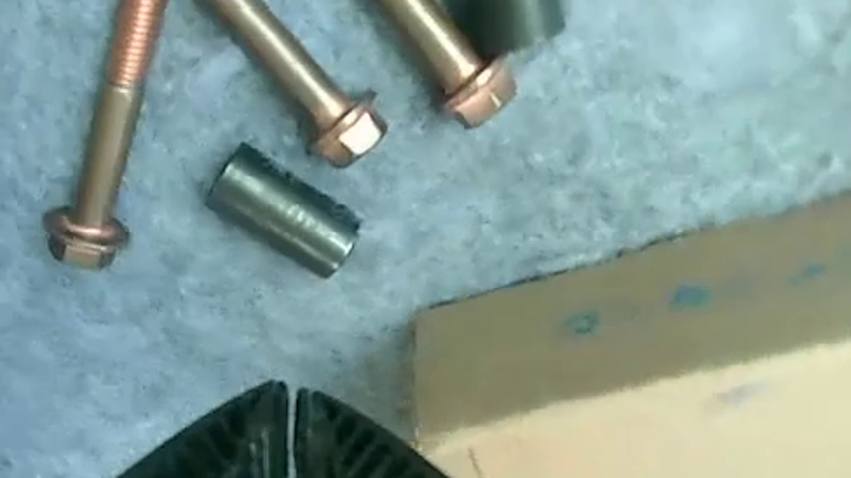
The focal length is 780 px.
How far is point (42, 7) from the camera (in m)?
0.173
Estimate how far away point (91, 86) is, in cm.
18.0
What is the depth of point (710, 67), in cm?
17.0
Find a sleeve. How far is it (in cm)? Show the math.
Pixel: (285, 211)
Opposite edges: (219, 169), (350, 253)
Size in pixels = sqrt((350 - 219)^2 + (253 - 169)^2) = 156 px
True size ≈ 3.5 cm
Distance = focal length * true size / size in pixels = 780 * 3.5 / 156 = 17.5 cm
